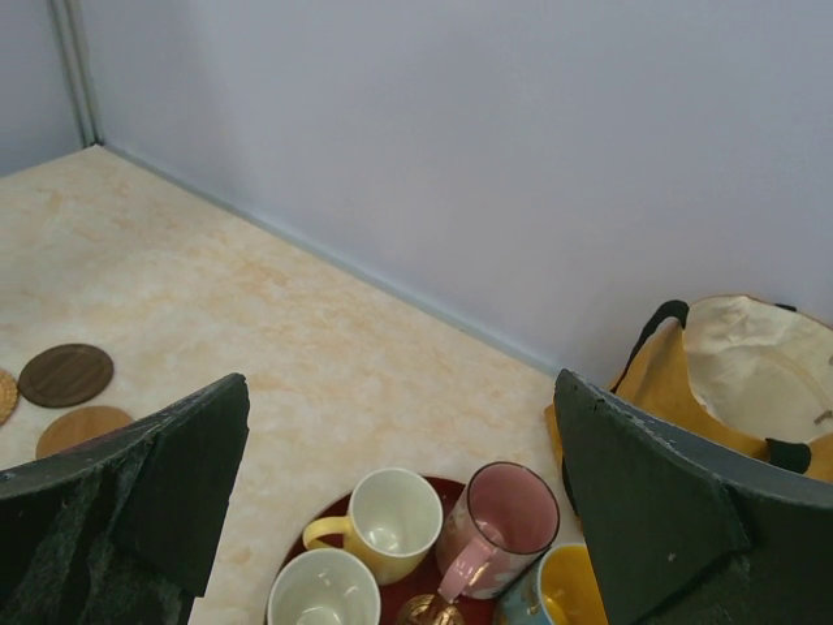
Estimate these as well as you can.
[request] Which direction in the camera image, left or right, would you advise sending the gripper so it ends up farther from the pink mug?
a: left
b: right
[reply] a
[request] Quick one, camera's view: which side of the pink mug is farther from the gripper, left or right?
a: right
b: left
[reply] a
